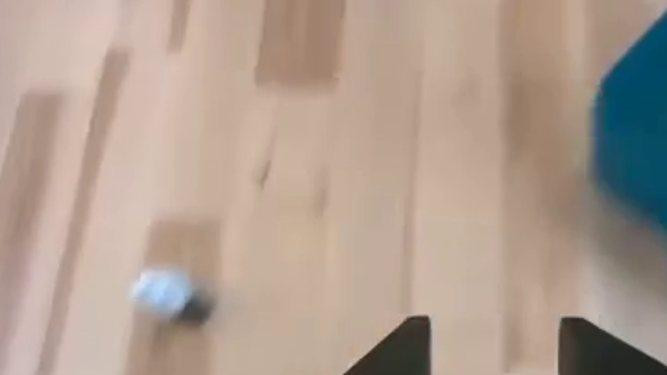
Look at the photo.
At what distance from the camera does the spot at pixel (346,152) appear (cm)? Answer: 31.6 cm
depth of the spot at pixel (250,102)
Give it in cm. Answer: 33.9 cm
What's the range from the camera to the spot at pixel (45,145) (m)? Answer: 0.354 m
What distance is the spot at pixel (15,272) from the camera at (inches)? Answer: 12.9 in
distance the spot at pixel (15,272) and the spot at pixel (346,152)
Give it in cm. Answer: 17.6 cm
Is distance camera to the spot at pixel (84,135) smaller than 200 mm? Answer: no
